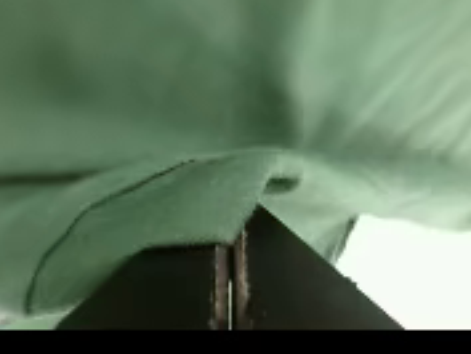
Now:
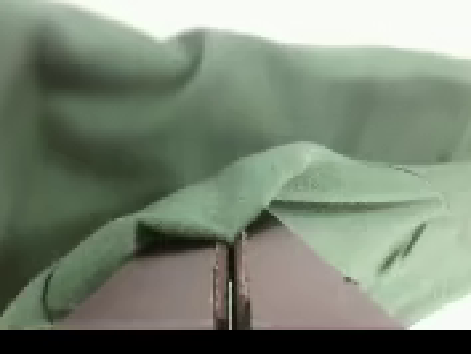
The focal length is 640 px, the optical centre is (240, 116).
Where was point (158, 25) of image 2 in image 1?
out of view
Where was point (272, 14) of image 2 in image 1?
out of view
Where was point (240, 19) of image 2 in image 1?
out of view
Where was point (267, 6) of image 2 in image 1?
out of view
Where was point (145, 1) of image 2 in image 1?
out of view
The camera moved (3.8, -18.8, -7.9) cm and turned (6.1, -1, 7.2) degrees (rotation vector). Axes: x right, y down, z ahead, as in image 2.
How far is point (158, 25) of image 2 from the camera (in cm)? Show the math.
Match in image 1: out of view, so can't triangulate
Estimated depth ~ 20.8 cm
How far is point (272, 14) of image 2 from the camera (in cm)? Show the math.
Match in image 1: out of view, so can't triangulate
Estimated depth ~ 23.9 cm
